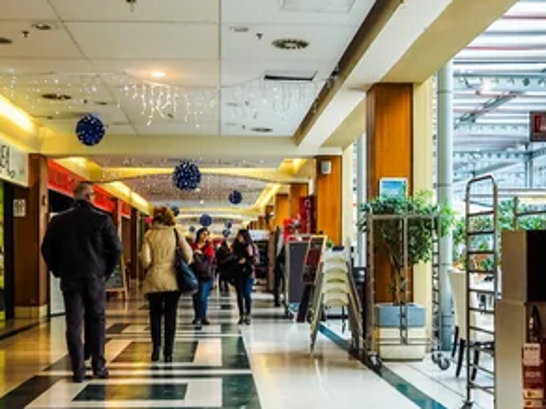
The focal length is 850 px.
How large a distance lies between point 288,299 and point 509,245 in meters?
10.3

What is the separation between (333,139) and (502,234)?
9465 millimetres

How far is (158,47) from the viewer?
27.9 feet

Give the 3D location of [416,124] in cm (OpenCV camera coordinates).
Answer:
(160, -89, 947)

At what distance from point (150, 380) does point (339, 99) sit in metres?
4.91

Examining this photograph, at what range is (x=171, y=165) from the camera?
702 inches

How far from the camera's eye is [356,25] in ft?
25.4

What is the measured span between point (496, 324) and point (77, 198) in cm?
357

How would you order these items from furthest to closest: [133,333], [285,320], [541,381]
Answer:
[285,320], [133,333], [541,381]

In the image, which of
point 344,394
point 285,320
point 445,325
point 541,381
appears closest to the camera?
point 541,381

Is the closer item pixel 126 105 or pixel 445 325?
pixel 445 325

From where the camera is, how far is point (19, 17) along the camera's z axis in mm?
7484

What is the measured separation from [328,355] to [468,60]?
397 cm

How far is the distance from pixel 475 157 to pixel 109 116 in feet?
31.4

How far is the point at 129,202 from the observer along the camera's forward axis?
86.1 ft

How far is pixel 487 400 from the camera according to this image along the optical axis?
5.82 meters

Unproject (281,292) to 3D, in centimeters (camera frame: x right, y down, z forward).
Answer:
(18, 178, 1708)

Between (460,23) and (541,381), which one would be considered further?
(460,23)

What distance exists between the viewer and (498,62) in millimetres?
9977

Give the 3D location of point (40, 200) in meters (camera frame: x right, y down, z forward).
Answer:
(-3.67, -0.04, 13.74)

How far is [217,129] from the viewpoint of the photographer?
14.0 metres

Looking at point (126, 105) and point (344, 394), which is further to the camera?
point (126, 105)

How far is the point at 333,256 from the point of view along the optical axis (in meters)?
8.47
